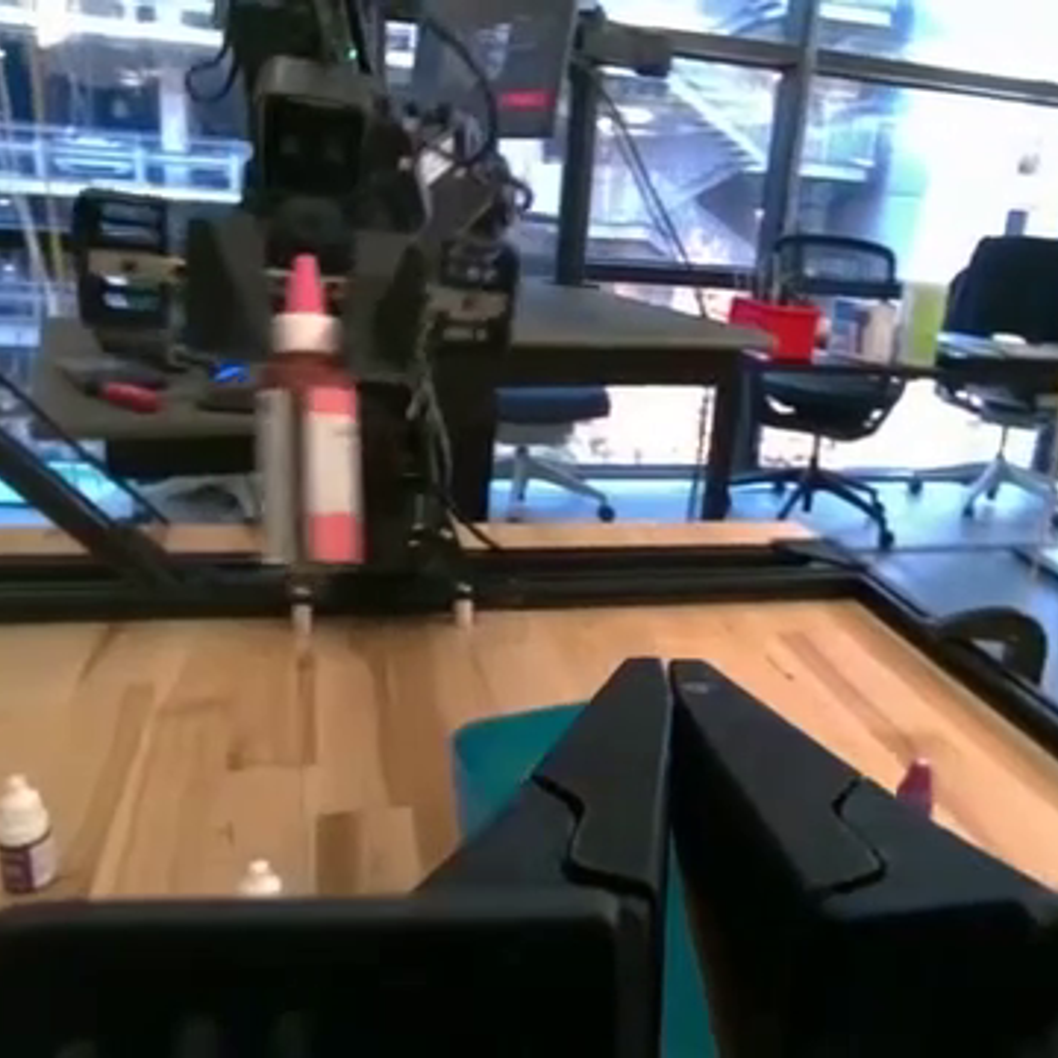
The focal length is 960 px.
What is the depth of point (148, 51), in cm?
288.7
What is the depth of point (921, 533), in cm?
359.4
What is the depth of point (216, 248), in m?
0.368
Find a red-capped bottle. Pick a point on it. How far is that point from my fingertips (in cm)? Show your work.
Where the fingertips would meet: pixel (678, 694), depth ~ 10.9 cm
Red-capped bottle: pixel (310, 392), depth ~ 36.1 cm
Ahead = object depth - fingertip depth = 36.1 - 10.9 = 25.2 cm
Right of the fingertips ~ -11.5 cm
Down from the fingertips ~ -7.1 cm
Straight-line distance = sqrt(ahead**2 + right**2 + down**2) = sqrt(25.2**2 + (-11.5)**2 + (-7.1)**2) = 28.6 cm
